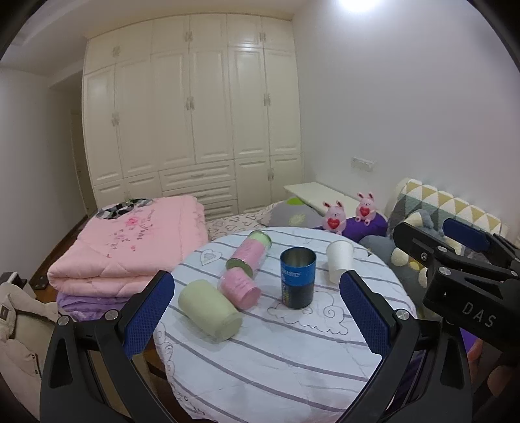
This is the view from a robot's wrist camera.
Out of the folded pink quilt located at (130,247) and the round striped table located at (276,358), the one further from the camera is the folded pink quilt.
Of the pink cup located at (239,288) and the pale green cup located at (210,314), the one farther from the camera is the pink cup.
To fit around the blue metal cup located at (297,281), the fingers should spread 6.2 centimetres.
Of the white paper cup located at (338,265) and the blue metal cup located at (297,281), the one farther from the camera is the white paper cup.
